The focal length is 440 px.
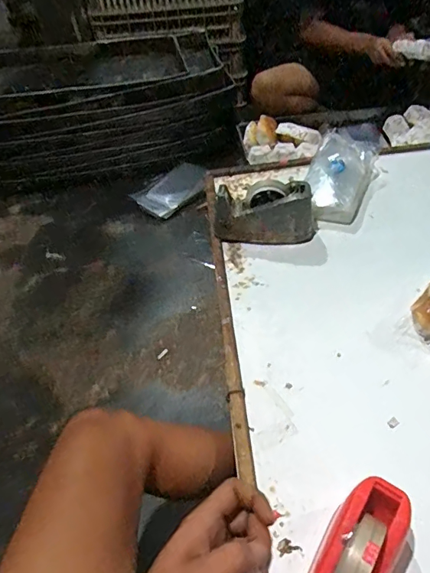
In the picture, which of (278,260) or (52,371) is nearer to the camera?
(278,260)

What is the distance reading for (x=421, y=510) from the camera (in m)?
0.555

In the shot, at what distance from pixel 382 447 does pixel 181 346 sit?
611 millimetres

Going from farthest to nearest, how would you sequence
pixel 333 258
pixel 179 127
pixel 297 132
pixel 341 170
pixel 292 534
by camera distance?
1. pixel 179 127
2. pixel 297 132
3. pixel 341 170
4. pixel 333 258
5. pixel 292 534

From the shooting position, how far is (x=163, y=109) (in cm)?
148.4

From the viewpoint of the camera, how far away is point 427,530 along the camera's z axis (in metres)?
0.538

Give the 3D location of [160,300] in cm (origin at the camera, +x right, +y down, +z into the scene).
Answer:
(-15.9, 4.0, 127.5)

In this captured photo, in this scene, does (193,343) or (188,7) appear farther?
(188,7)

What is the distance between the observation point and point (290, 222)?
89.3 centimetres

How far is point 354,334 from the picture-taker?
0.747 metres

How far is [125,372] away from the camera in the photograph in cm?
108.1

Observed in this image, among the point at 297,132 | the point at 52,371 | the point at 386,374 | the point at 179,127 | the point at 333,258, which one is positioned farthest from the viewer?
the point at 179,127

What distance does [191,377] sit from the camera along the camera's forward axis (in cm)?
108.3

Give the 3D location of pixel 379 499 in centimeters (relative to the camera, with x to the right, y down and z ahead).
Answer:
(18.2, 23.7, 47.8)

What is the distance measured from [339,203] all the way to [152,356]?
0.580m

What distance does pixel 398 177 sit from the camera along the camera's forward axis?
1051mm

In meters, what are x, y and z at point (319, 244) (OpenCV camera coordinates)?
(0.220, -0.089, 0.913)

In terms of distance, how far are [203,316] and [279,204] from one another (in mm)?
441

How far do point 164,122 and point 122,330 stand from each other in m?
0.759

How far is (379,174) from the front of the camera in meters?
1.050

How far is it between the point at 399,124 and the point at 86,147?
40.77 inches

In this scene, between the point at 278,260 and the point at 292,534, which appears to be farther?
the point at 278,260

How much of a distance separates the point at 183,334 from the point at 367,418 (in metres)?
0.608
